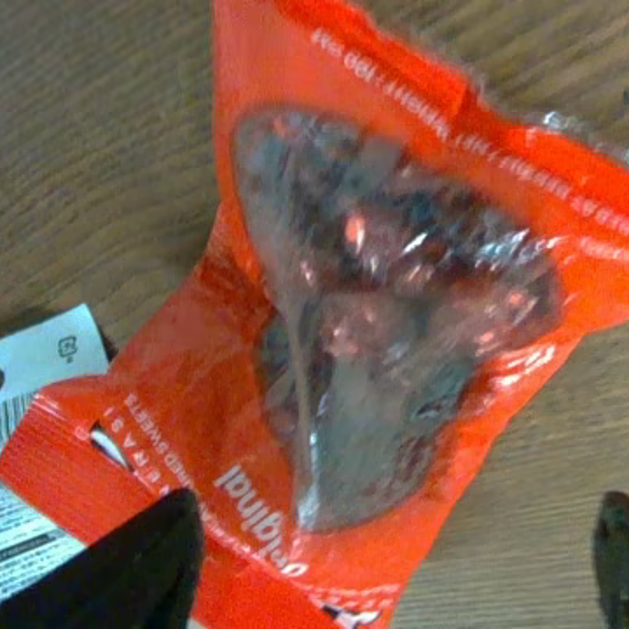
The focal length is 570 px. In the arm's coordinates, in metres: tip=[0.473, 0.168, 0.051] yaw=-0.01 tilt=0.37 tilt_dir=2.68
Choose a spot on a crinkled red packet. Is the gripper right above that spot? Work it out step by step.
Crinkled red packet: at (437, 238)
Going straight down, the gripper lands at: (437, 447)
Gap right in the image ≈ 0.002 m
Gap up in the image ≈ 0.044 m
Image right, in the arm's axes = (cos(yaw), sin(yaw)) = (cos(-0.01), sin(-0.01)) = (1.000, -0.010)
Image up, in the arm's axes = (-sin(yaw), cos(yaw)) = (0.010, 1.000)
Move = gap right × image right + gap up × image up = 0.002 × (1.000, -0.010) + 0.044 × (0.010, 1.000) = (0.002, 0.044) m
New position = tip + move = (0.473, 0.168) + (0.002, 0.044) = (0.475, 0.212) m
Length of the move = √(0.002² + 0.044²) = 0.044 m
Lined up (within 0.02 m)? 0.044 ≥ 0.02, so no
